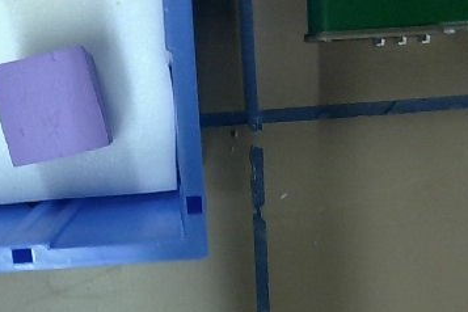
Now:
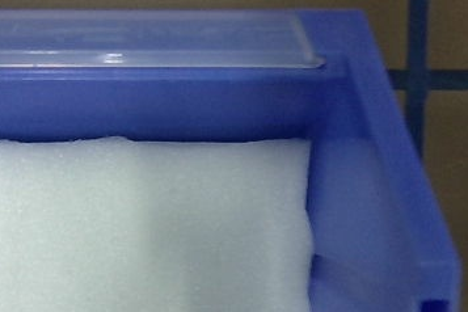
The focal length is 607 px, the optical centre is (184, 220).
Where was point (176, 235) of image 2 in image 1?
out of view
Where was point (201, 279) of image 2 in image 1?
out of view
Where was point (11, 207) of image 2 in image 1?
out of view
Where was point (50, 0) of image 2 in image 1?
out of view
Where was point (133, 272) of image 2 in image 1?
out of view
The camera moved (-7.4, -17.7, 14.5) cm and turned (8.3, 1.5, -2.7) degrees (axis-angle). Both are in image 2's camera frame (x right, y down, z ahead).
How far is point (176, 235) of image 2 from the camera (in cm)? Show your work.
Same point in image 1: out of view, so can't triangulate
Depth by eye: about 27.1 cm
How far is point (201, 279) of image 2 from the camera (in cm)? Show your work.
Same point in image 1: out of view, so can't triangulate
Depth by eye: about 27.3 cm
